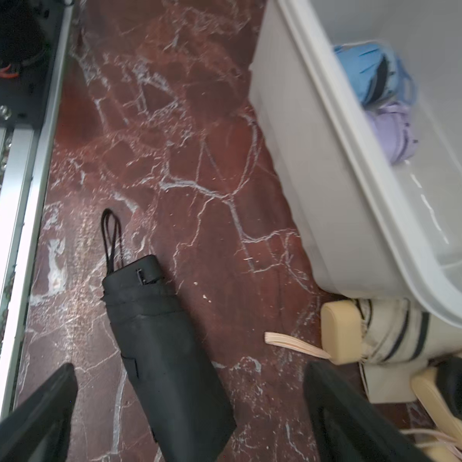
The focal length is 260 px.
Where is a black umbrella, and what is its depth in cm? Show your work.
Pixel: (172, 372)
Edge pixels: (120, 351), (190, 321)
Span in the image = sqrt((190 - 120)^2 + (351 - 321)^2) = 76 px
True span: about 6.2 cm
Depth = focal length * true span / span in the image = 260 * 6.2 / 76 = 21.2 cm
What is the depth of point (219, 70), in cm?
34.5
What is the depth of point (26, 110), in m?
0.293
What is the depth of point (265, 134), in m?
0.300
